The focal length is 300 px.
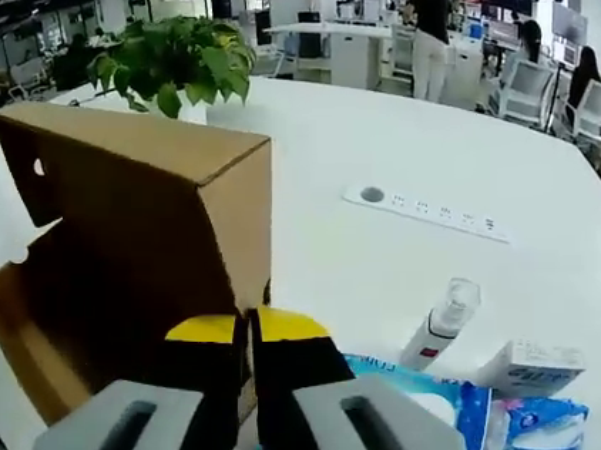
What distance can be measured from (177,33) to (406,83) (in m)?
2.744

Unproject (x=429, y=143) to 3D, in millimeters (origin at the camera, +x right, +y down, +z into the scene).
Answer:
(304, -175, 632)

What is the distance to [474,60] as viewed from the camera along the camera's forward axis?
214.4 centimetres

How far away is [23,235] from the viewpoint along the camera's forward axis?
0.369 m

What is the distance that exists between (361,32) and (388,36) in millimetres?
315

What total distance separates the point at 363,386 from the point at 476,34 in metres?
5.493

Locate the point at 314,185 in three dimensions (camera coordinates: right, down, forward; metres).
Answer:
(0.023, -0.066, 0.507)

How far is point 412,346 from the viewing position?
0.250 metres

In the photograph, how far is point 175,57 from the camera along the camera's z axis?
18.73 inches

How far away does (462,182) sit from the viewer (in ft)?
1.691

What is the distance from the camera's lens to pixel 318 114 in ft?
2.446

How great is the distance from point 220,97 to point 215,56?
1.279 ft

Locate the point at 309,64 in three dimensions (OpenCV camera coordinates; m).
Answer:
(0.209, -2.363, 4.032)

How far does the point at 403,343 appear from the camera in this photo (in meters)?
0.294

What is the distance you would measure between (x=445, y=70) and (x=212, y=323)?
282.4cm

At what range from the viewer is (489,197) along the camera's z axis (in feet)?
1.582

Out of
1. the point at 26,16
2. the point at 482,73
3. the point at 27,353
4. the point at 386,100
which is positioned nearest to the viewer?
the point at 27,353

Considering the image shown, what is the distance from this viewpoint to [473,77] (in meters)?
2.238

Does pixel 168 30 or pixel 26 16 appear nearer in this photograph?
pixel 168 30

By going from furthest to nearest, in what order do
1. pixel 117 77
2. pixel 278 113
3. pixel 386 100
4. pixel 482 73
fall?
pixel 482 73 → pixel 386 100 → pixel 278 113 → pixel 117 77

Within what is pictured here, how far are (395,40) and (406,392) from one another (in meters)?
3.023

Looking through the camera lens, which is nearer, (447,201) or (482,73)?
(447,201)

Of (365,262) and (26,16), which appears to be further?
(26,16)
